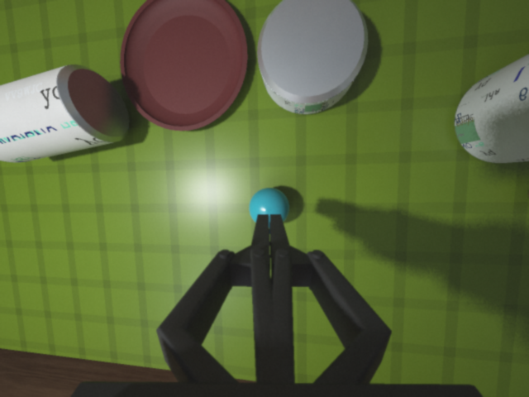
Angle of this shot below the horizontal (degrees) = 80°
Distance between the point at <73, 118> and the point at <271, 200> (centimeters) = 17.3 cm
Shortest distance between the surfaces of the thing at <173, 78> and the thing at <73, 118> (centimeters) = 0.8 cm
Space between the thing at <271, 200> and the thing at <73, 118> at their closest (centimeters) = 14.5 cm
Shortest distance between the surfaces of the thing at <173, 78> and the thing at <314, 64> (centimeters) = 1.3 cm
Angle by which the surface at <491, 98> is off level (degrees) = 90°
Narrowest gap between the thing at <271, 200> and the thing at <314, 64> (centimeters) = 7.3 cm
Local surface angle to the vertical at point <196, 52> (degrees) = 90°
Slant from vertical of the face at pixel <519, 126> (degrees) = 0°
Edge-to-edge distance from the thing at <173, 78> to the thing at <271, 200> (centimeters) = 8.1 cm
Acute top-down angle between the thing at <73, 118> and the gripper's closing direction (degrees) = 9°
